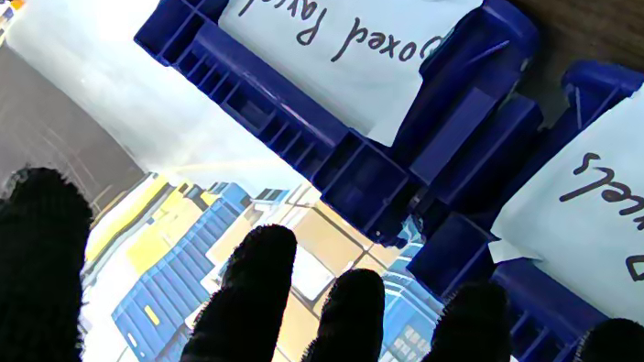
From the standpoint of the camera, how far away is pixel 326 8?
289mm

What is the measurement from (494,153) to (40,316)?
221mm

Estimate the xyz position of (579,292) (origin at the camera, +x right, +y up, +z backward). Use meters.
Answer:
(0.108, -0.047, -0.214)

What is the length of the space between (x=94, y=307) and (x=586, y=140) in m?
0.628

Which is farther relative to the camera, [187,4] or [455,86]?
[187,4]

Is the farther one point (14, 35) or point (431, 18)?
point (14, 35)

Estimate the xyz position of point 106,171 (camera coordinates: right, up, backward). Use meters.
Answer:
(-0.327, 0.014, -0.749)

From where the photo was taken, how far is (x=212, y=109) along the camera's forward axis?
71.3cm

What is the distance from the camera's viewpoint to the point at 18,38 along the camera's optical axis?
0.860 meters

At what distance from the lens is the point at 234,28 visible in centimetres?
29.6

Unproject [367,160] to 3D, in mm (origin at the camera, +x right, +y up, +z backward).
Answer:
(23, 11, -257)

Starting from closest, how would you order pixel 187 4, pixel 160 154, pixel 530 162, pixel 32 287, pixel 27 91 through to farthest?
pixel 32 287, pixel 530 162, pixel 187 4, pixel 160 154, pixel 27 91

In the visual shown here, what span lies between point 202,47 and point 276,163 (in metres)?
0.353

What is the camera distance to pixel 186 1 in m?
0.300

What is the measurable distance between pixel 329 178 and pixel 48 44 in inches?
30.88

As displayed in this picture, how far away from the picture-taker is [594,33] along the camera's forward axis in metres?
0.240

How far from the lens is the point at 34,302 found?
0.062m

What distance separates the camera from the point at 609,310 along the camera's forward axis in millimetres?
208

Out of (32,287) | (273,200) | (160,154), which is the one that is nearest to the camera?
(32,287)

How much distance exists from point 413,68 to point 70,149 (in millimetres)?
686

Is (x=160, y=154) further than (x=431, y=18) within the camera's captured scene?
Yes

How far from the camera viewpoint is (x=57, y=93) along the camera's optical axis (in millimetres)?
820

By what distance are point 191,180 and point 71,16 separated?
0.408 m
